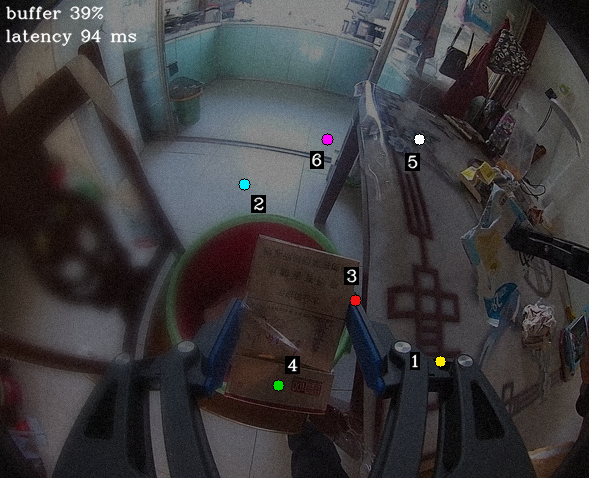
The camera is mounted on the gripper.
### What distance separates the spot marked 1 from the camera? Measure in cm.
6.9 centimetres

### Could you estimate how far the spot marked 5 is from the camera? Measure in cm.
40.9 centimetres

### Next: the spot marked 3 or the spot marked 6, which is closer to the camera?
the spot marked 3

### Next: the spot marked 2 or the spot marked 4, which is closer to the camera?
the spot marked 4

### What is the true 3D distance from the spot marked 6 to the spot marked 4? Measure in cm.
176.2 centimetres

